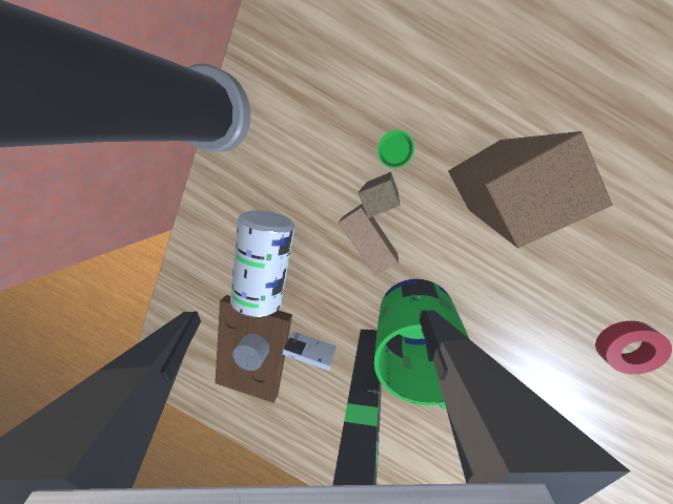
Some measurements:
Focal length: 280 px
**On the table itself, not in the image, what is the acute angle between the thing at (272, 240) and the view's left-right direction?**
77 degrees

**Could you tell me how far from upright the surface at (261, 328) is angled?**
90 degrees

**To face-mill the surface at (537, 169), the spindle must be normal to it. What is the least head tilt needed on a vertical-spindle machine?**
0 degrees

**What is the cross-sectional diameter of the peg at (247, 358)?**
4.4 cm

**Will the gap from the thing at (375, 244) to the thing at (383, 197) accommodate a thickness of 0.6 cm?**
Yes

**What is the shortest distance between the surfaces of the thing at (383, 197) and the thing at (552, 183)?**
5.7 cm

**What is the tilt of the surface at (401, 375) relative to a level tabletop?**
89 degrees

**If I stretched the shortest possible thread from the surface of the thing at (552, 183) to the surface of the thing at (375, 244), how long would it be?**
9.4 cm

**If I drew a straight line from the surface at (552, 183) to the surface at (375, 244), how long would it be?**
17.0 cm

